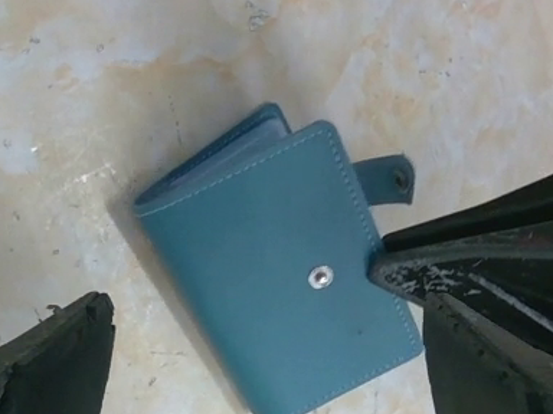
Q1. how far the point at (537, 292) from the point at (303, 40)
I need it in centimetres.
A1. About 14.1 cm.

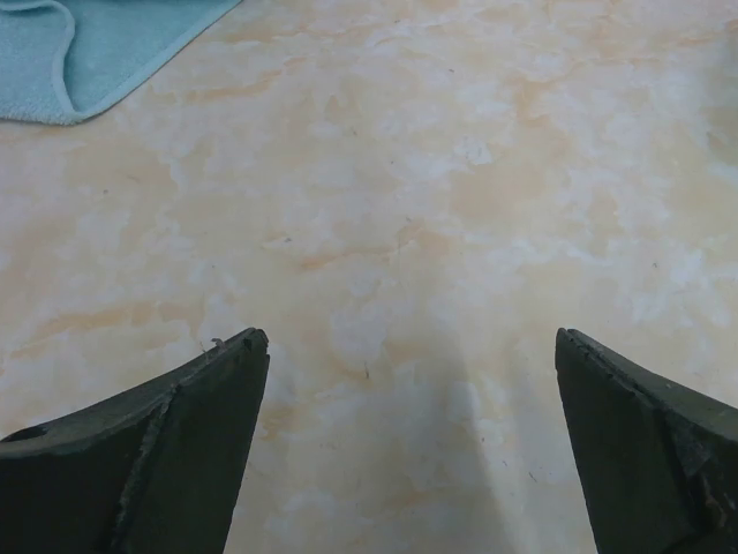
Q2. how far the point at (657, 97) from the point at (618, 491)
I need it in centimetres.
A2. About 24.5 cm.

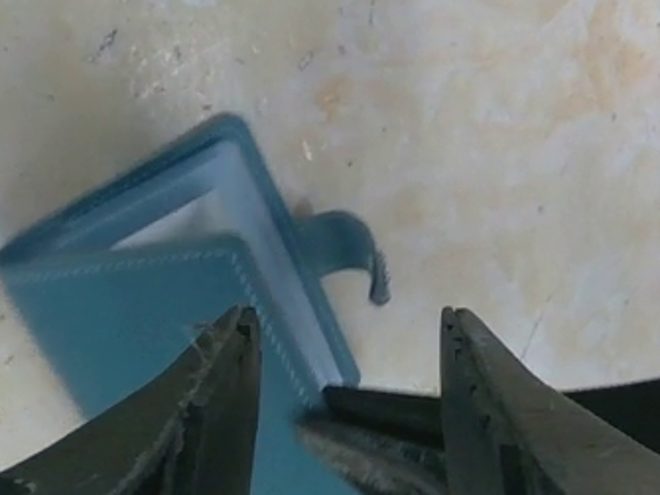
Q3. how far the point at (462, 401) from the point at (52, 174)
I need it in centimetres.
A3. About 14.5 cm.

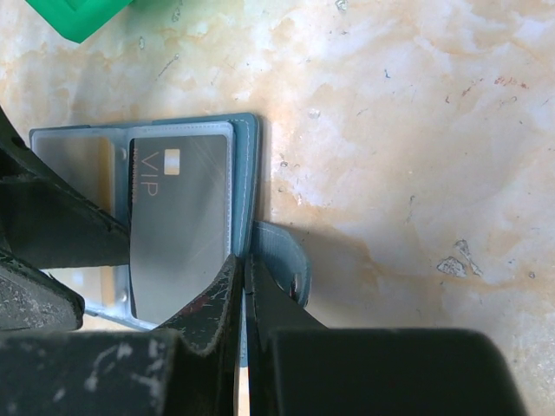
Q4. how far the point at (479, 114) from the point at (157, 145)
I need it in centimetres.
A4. About 12.3 cm.

